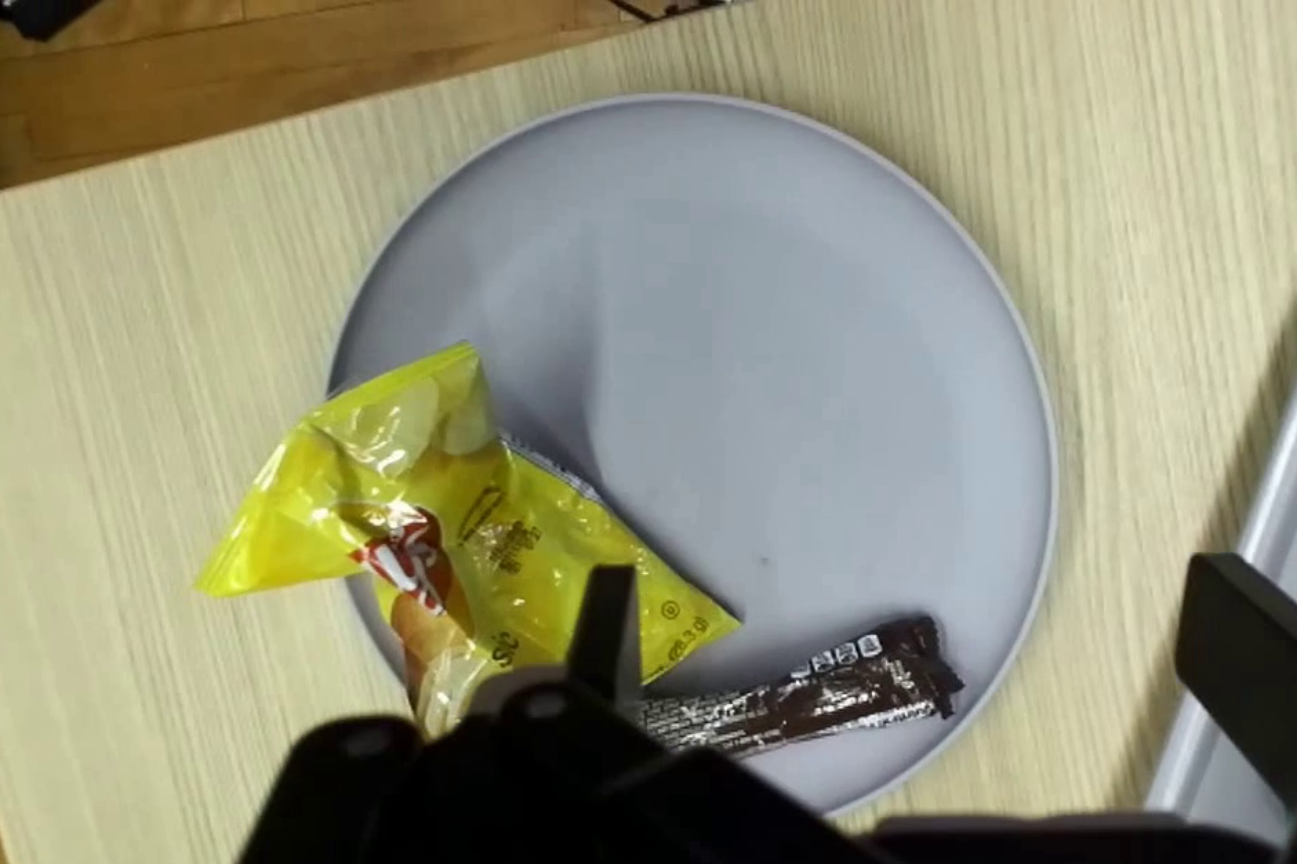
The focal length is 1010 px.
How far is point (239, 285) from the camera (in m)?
0.394
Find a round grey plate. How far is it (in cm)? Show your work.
Location: (720, 294)
Opposite edges: (481, 152), (1016, 648)
Span in pixels = sqrt((1016 - 481)^2 + (648 - 152)^2) = 730 px
Actual span ≈ 25.7 cm
Distance = focal length * actual span / span in pixels = 1010 * 25.7 / 730 = 35.6 cm
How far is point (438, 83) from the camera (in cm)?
36.4
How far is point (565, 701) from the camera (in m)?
0.117
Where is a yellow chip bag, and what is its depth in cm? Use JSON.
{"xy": [396, 494], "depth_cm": 32.4}
